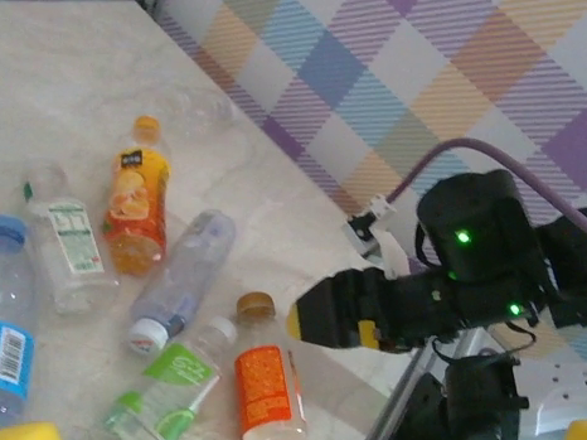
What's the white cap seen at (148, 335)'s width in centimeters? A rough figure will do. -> about 3 centimetres
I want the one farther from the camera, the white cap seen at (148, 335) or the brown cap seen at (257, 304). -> the brown cap
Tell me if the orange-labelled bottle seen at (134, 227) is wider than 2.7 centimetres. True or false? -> true
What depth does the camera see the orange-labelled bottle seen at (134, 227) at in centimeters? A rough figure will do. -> about 46 centimetres
